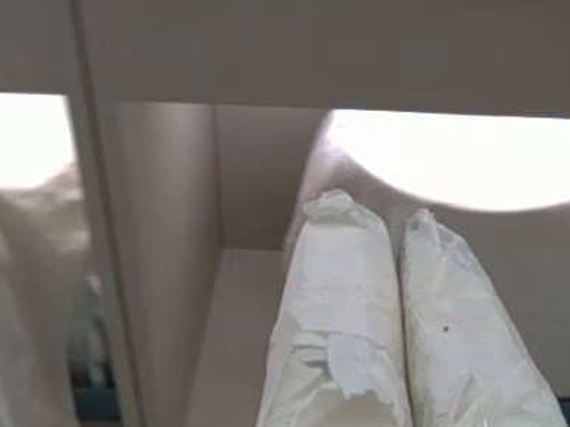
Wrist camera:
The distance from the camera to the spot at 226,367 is 95 cm.
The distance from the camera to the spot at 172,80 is 59 cm.
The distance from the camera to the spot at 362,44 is 56 cm.
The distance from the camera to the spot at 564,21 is 54 cm.
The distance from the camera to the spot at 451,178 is 78 cm.
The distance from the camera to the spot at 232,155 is 104 cm.
